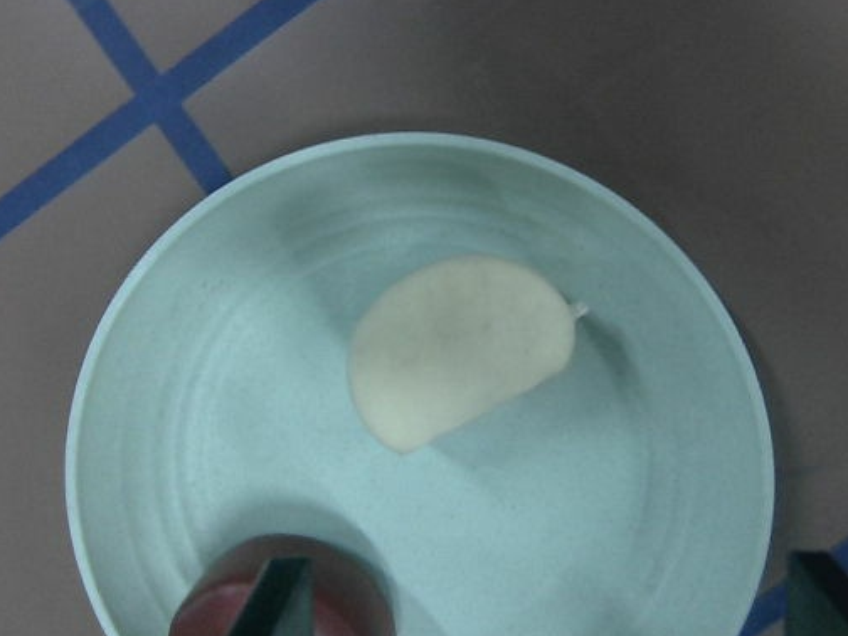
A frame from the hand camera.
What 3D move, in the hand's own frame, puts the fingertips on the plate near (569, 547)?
Right 1.5cm / down 3.0cm / forward 8.0cm.
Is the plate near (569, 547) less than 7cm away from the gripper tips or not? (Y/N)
N.
